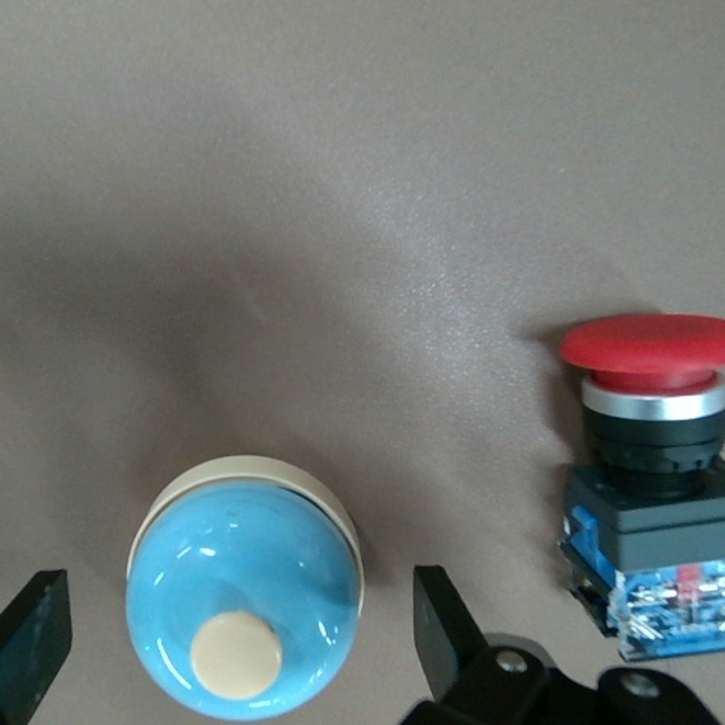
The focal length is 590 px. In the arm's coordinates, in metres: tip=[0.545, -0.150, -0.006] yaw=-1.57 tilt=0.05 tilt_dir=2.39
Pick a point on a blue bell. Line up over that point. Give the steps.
Blue bell: at (242, 604)
Going straight down, the gripper lands at: (241, 577)
Error right in the picture ≈ 0.004 m
Error up in the picture ≈ 0.013 m, ignoring height (the point only appears below the landing spot because of the viewpoint)
Picture right, in the arm's axes = (cos(yaw), sin(yaw)) = (cos(-1.57), sin(-1.57)) = (0.001, -1.000)
Picture up, in the arm's axes = (-sin(yaw), cos(yaw)) = (1.000, 0.001)
Move = error right · picture right + error up · picture up = 0.004 · (0.001, -1.000) + 0.013 · (1.000, 0.001) = (0.013, -0.004) m
Target = tip + move = (0.545, -0.150) + (0.013, -0.004) = (0.558, -0.154) m
Distance to move = √(0.013² + (-0.004)²) = 0.014 m
Lined up before the move (within 0.02 m)? 0.014 < 0.02, so yes
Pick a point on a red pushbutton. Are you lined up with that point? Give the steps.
Red pushbutton: at (662, 459)
Going straight down, the gripper lands at: (241, 577)
Error right in the picture ≈ 0.097 m
Error up in the picture ≈ 0.043 m
Picture right, in the arm's axes = (cos(yaw), sin(yaw)) = (cos(-1.57), sin(-1.57)) = (0.001, -1.000)
Picture up, in the arm's axes = (-sin(yaw), cos(yaw)) = (1.000, 0.001)
Move = error right · picture right + error up · picture up = 0.097 · (0.001, -1.000) + 0.043 · (1.000, 0.001) = (0.043, -0.097) m
Target = tip + move = (0.545, -0.150) + (0.043, -0.097) = (0.588, -0.247) m
Distance to move = √(0.043² + (-0.097)²) = 0.106 m
Lined up (within 0.02 m)? 0.106 ≥ 0.02, so no
